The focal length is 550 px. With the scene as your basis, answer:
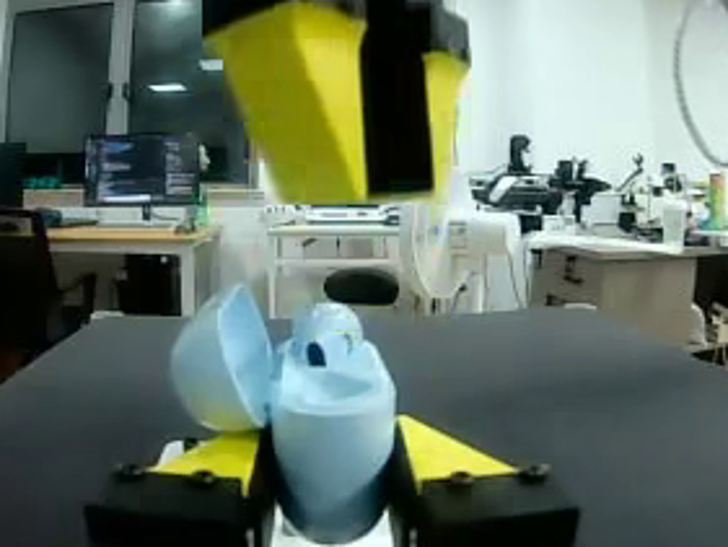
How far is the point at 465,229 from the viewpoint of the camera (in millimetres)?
1214

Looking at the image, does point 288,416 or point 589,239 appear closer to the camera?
point 288,416

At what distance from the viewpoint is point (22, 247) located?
4.985 ft

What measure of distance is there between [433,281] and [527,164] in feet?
3.331

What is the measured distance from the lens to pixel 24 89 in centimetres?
257.5

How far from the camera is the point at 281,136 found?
0.100 metres

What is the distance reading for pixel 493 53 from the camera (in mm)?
2621

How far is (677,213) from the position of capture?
1.544 meters

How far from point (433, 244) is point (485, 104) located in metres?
1.690

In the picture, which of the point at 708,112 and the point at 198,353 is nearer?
the point at 198,353

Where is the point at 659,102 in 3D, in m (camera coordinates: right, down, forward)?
(1.706, -0.926, 2.677)

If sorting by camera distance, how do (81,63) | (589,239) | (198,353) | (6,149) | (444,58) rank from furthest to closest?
(81,63) → (6,149) → (589,239) → (444,58) → (198,353)

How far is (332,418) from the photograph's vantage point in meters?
0.098

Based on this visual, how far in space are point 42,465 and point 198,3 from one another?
291.0 cm

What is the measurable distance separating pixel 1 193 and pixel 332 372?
8.386ft

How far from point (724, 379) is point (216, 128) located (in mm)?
2707

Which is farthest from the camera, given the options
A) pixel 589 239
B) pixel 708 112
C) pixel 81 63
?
pixel 708 112

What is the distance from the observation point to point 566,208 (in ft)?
5.965

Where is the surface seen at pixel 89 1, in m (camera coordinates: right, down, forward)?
(-1.558, -1.522, 2.530)

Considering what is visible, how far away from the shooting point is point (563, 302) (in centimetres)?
170.9

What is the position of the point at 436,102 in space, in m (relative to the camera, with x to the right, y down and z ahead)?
(0.017, -0.040, 0.122)

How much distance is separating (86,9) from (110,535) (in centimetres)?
329.4

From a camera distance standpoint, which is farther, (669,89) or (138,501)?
(669,89)
